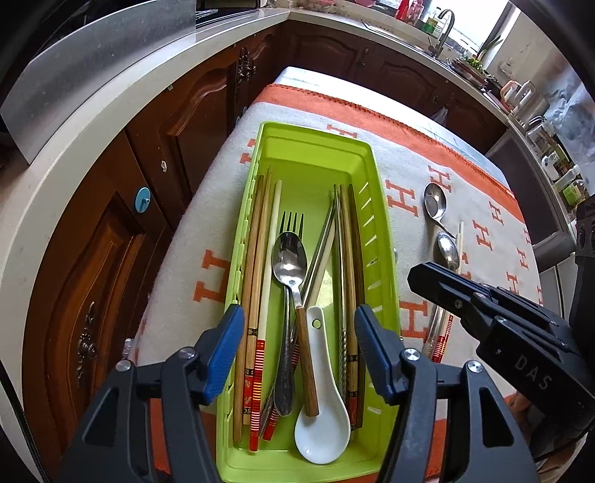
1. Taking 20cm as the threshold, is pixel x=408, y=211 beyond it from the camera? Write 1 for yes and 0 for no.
1
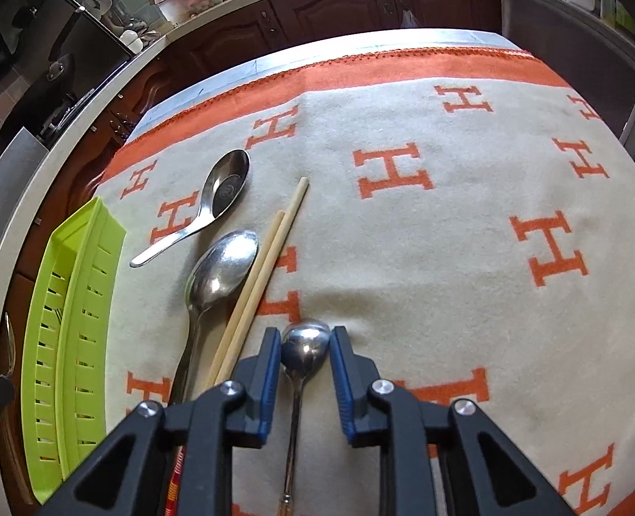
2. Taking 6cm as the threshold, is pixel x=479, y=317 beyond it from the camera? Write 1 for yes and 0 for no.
1
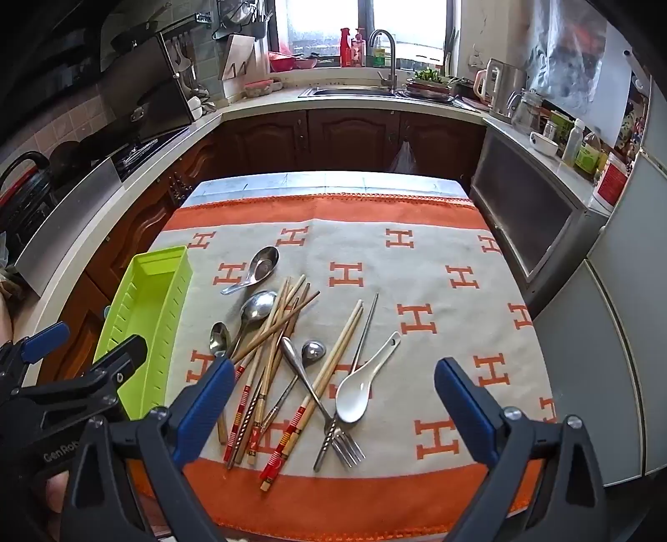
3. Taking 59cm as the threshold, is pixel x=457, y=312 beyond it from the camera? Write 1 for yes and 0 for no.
0
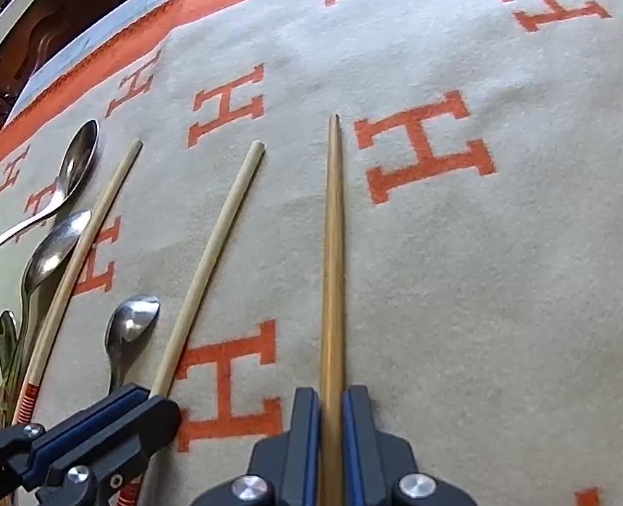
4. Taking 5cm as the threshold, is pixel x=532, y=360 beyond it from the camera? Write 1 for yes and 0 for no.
1
